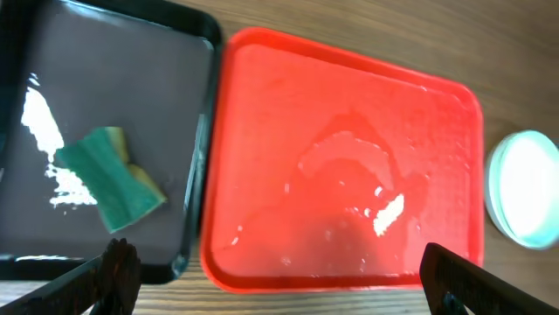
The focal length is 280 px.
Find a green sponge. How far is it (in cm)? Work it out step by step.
Location: (114, 175)
Opposite edges: (85, 136), (139, 220)
Span in the image = √((139 - 85)² + (220 - 136)²) = 100 px
True span ≈ 8.9 cm
Depth = focal length · true span / span in the image = 280 · 8.9 / 100 = 24.9 cm
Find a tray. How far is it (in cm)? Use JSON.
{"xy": [350, 166], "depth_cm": 37.0}
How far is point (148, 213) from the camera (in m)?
0.287
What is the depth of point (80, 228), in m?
0.267
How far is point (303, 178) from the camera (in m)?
0.347
